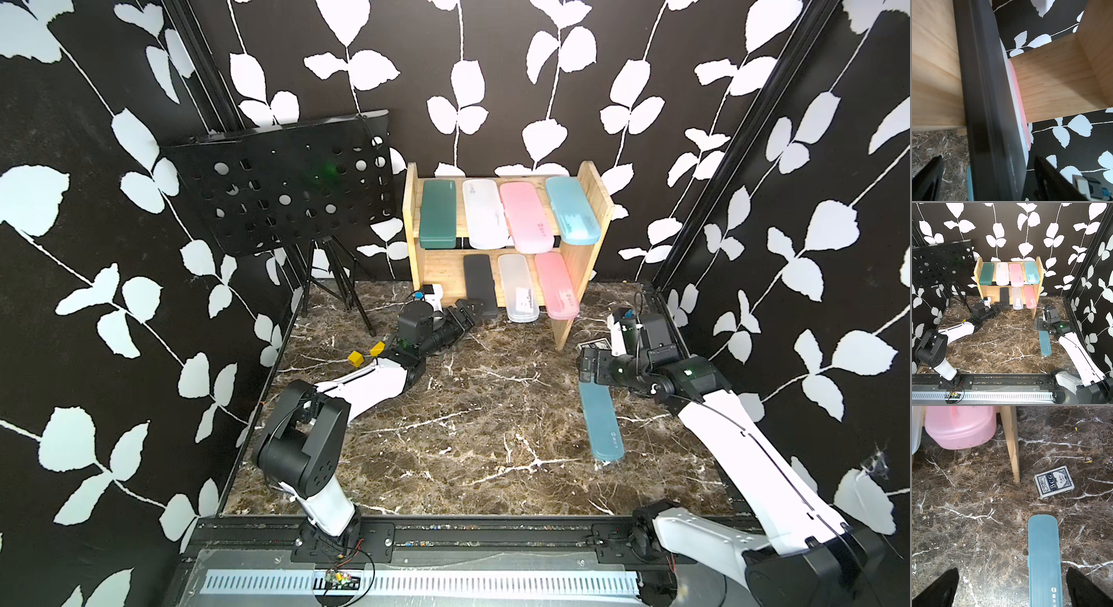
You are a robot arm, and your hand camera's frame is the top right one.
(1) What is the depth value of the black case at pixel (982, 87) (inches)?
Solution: 2.8
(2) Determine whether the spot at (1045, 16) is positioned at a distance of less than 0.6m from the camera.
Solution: yes
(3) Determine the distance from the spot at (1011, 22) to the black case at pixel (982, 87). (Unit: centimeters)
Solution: 39.7
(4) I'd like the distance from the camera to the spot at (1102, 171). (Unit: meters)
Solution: 0.624
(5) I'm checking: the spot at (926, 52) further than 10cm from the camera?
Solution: no
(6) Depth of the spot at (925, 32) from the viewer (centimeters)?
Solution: 5.7
